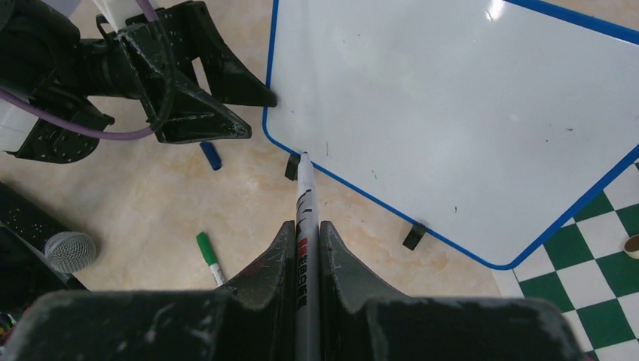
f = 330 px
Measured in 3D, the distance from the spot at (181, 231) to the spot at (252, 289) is 37.7 cm.
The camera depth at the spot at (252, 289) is 7.1 cm.
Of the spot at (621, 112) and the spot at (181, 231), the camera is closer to the spot at (621, 112).
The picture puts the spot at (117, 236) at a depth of 42.8 cm.
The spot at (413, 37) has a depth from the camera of 24.4 cm.
